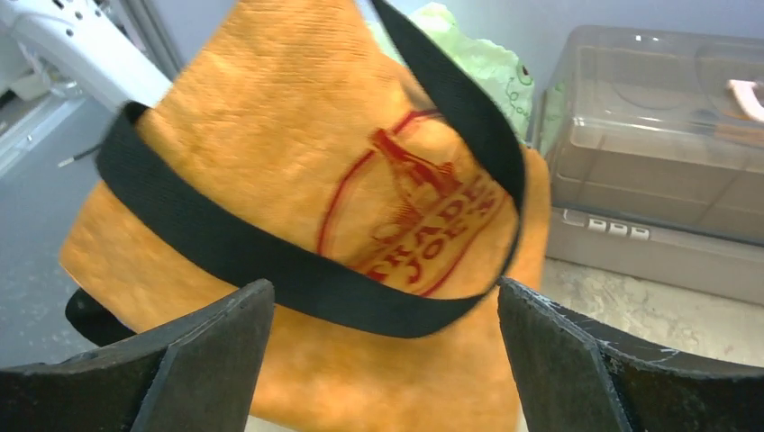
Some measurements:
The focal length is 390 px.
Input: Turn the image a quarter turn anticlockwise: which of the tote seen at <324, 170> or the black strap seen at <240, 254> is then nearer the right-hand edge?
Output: the black strap
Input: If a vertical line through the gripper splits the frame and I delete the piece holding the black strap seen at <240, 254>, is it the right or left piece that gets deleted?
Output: left
